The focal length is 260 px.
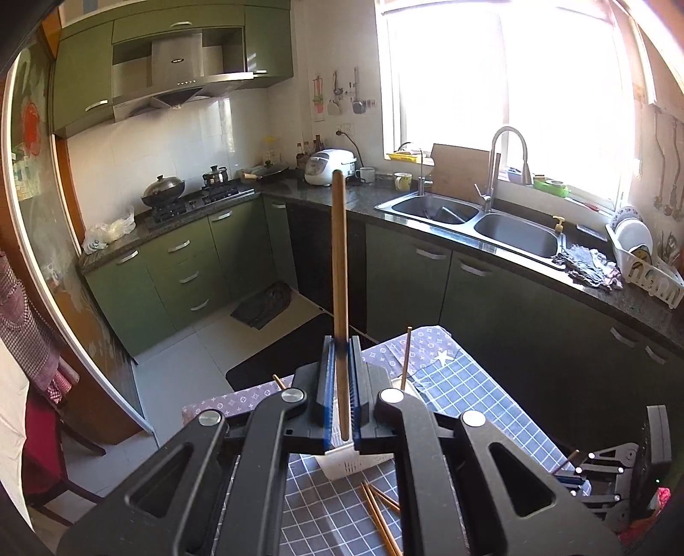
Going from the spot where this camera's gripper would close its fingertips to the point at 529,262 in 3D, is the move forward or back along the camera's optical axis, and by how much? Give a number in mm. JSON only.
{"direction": "forward", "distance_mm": 546}

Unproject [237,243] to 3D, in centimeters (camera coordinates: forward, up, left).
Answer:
(166.9, 24.8, 69.0)

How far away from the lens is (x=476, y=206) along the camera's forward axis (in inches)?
43.74

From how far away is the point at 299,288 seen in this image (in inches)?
73.26

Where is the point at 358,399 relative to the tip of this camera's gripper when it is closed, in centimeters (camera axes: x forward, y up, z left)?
(-4.6, -0.6, -0.7)

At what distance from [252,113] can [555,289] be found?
237.7 cm

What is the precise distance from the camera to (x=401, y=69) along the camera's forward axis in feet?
3.99

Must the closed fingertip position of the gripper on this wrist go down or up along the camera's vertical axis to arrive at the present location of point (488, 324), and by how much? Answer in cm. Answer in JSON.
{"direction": "down", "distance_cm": 12.7}

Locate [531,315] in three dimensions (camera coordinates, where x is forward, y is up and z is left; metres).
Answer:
(0.703, -0.118, -0.639)

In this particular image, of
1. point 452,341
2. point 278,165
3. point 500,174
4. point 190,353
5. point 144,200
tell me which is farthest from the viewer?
point 278,165

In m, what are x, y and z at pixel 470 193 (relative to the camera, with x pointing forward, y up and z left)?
(1.154, 0.438, -0.656)

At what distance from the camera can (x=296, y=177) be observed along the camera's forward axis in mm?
1863

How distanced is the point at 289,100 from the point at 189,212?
1215 millimetres

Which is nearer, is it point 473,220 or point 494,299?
point 494,299

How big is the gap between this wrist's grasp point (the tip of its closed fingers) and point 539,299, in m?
0.83

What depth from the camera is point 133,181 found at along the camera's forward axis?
1.37 metres

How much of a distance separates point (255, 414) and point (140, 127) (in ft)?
7.10

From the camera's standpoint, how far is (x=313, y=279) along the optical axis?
1.64 meters

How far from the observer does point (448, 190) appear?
1.24 m

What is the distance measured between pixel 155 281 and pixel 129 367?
0.62 metres

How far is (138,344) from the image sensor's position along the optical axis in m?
1.35

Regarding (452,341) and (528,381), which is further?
(528,381)

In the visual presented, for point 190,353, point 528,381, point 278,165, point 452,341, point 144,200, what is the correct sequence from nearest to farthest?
point 452,341
point 528,381
point 144,200
point 190,353
point 278,165

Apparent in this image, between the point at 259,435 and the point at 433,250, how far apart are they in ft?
3.08

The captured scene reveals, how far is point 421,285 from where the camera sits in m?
1.03

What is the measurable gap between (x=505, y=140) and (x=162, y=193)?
1982 mm
